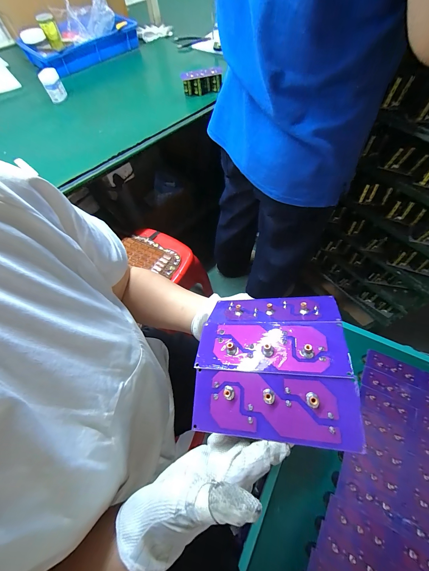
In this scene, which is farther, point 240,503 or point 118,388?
point 118,388

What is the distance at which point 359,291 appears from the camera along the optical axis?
948 mm

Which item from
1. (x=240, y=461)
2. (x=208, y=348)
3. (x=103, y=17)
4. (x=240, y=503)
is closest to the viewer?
(x=240, y=503)

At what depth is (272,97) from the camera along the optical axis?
0.395 metres

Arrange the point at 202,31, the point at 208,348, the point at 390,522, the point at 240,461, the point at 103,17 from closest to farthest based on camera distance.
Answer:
the point at 240,461, the point at 208,348, the point at 390,522, the point at 103,17, the point at 202,31

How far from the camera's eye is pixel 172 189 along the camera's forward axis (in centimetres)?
127.5

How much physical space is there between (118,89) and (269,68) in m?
1.011

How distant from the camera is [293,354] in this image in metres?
0.222

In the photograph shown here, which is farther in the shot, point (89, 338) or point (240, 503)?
point (89, 338)

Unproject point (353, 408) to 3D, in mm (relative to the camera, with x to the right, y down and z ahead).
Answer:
(108, 96, 188)

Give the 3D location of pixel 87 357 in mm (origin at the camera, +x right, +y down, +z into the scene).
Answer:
(-114, 64, 216)

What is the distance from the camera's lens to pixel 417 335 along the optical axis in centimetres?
138.7

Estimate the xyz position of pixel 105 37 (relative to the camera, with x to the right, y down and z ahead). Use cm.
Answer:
(-47.7, -108.5, 105.4)

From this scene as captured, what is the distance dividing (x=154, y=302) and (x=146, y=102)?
1090mm

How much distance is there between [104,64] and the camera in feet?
3.543

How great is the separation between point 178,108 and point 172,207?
500 mm

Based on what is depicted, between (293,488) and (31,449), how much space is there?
0.683m

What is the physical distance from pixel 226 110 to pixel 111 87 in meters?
0.870

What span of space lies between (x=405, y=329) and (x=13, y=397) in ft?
5.909

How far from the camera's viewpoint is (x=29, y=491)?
6.50 inches

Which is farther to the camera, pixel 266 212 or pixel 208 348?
pixel 266 212

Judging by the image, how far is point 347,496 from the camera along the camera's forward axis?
1.833 ft

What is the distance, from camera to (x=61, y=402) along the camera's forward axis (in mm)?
195
